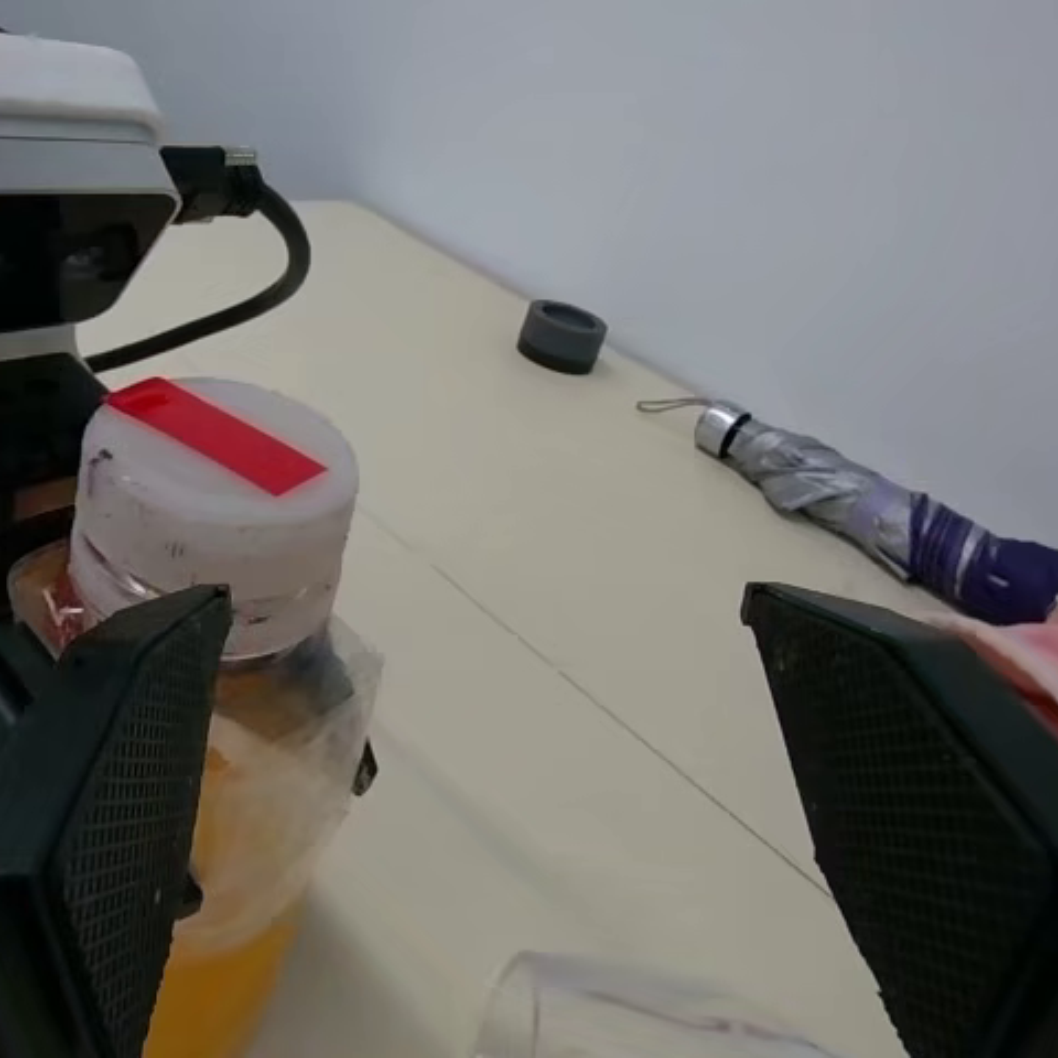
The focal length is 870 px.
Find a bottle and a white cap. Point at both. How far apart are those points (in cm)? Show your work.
Bottle: at (214, 483), depth ≈ 12.1 cm
White cap: at (170, 519), depth ≈ 11.6 cm
Difference in the image plane ≈ 0.7 cm
Depth difference = 12.1 − 11.6 = 0.5 cm
Total distance = √(difference in the image plane² + depth difference²) = √(0.7² + 0.5²) = 0.9 cm
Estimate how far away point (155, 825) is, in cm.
7.6
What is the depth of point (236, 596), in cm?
12.2
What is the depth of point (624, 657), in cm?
38.7
